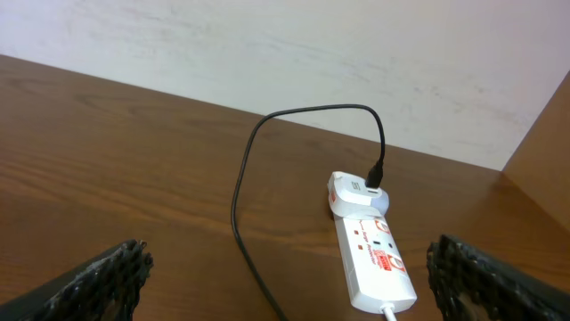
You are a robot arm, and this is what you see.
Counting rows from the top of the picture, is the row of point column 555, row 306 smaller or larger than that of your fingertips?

larger

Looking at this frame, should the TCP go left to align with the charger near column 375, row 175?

no

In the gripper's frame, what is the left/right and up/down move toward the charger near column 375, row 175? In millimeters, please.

right: 113 mm / down: 95 mm

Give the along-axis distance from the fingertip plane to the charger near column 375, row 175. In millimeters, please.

244 mm

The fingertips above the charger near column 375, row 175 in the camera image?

no

